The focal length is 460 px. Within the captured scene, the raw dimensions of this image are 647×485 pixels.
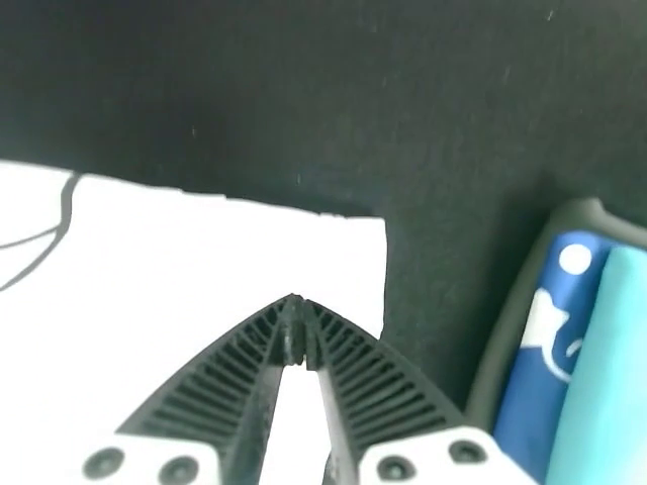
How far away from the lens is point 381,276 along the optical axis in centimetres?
20.4

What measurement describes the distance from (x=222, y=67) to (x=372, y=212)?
0.308 ft

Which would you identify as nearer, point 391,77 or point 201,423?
point 201,423

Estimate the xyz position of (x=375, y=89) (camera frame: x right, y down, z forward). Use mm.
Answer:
(26, -67, 209)

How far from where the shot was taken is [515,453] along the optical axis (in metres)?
0.175

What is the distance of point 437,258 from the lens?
20.7 cm

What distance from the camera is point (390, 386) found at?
95mm

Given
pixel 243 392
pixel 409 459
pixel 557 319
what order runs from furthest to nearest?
pixel 557 319
pixel 243 392
pixel 409 459

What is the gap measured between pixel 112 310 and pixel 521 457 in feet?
0.571

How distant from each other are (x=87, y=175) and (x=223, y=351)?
0.134m

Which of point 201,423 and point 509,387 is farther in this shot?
point 509,387

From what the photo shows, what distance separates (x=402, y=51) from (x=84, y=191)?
6.10 inches

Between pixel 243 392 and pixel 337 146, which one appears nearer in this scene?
pixel 243 392

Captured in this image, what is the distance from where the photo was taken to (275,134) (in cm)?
20.6

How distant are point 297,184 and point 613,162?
0.145 metres

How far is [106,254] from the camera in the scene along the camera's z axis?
19.9 cm

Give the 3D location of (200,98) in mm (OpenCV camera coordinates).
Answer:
(-53, -61, 206)

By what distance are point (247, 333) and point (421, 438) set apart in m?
0.053

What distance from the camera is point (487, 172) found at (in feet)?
0.687

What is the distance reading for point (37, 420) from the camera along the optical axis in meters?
0.194

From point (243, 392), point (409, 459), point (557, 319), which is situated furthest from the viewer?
point (557, 319)

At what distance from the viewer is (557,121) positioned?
0.212 meters

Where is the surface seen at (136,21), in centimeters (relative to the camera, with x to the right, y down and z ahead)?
(-8.1, -9.6, 20.7)
